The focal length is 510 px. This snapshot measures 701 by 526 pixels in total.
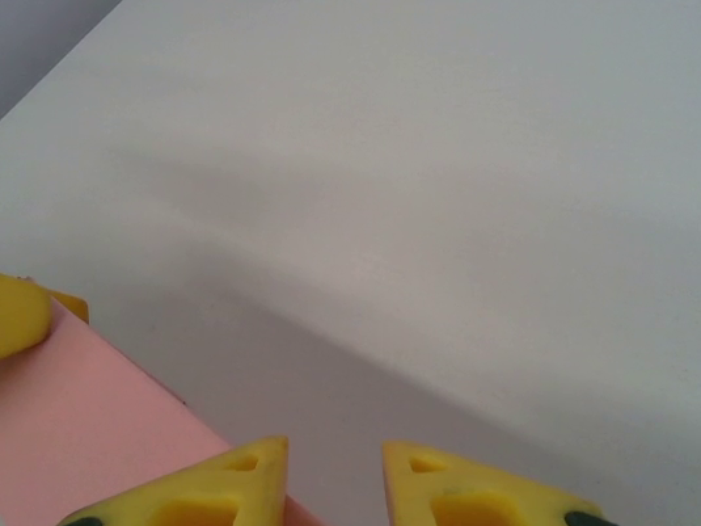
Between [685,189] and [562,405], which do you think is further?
[685,189]

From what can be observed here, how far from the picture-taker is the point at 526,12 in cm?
29.8

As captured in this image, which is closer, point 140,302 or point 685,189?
point 685,189

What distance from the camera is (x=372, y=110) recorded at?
296 millimetres

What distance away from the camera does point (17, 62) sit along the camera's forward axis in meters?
0.551

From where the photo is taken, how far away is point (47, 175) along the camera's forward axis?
39.1 centimetres

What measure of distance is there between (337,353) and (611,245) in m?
0.117

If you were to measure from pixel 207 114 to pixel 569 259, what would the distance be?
0.262m

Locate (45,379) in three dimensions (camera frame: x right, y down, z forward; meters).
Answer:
(-0.076, 0.029, 0.124)

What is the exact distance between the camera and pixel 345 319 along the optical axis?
22.4 centimetres

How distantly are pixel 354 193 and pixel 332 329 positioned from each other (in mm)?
77

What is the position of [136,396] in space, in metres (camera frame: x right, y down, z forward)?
(-0.050, 0.031, 0.117)

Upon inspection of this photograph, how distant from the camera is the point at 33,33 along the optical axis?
21.91 inches

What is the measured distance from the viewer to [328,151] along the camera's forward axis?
0.951 feet

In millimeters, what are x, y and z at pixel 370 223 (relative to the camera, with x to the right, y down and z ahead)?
(9, -19, 250)

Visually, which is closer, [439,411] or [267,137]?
[439,411]

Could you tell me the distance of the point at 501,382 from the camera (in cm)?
18.7

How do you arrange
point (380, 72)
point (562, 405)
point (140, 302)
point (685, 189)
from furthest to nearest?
1. point (380, 72)
2. point (140, 302)
3. point (685, 189)
4. point (562, 405)

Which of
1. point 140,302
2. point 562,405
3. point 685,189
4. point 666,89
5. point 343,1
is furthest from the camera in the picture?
point 343,1

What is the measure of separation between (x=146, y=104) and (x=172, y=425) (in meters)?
0.351

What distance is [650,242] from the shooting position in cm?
19.7

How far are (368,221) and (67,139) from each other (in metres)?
0.302

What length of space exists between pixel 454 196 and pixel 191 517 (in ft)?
0.645
